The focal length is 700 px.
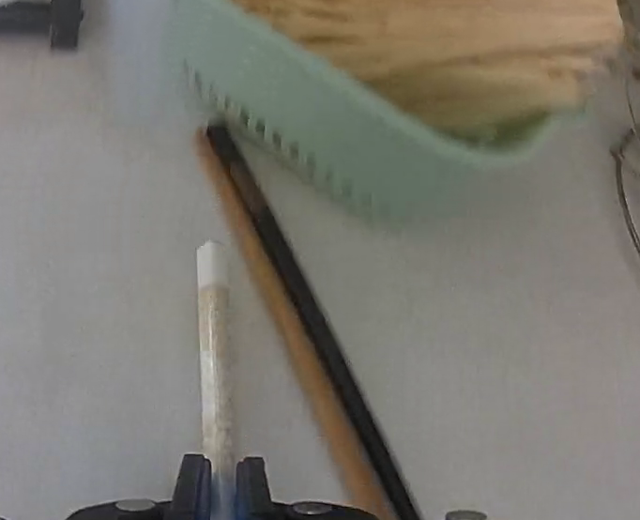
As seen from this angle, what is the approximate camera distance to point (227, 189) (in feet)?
0.747

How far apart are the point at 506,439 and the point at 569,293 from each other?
0.074 m

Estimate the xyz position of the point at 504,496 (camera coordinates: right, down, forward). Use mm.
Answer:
(58, 71, 203)

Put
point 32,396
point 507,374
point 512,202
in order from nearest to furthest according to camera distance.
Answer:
point 32,396 < point 507,374 < point 512,202

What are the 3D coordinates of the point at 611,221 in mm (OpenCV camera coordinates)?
(131, -19, 296)

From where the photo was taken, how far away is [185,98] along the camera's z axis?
24.9cm

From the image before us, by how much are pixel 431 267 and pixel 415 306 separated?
0.019 meters

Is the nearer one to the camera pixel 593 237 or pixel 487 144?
pixel 487 144

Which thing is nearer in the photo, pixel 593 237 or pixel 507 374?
pixel 507 374

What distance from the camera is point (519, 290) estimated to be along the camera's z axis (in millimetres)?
252

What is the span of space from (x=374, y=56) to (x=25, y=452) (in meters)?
0.154

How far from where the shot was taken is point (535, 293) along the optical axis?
254 millimetres

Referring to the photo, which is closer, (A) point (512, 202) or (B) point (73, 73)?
(B) point (73, 73)

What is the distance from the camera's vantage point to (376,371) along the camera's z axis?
212 millimetres

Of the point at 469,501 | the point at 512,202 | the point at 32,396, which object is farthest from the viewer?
the point at 512,202

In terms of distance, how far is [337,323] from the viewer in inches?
8.54

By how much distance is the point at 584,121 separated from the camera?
332 millimetres

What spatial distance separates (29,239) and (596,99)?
291 millimetres

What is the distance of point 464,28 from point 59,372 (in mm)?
158

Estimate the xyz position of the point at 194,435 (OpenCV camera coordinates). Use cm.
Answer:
(-3.3, 4.7, 18.2)

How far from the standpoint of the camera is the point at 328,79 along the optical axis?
7.18 inches

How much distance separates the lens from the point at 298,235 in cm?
23.0
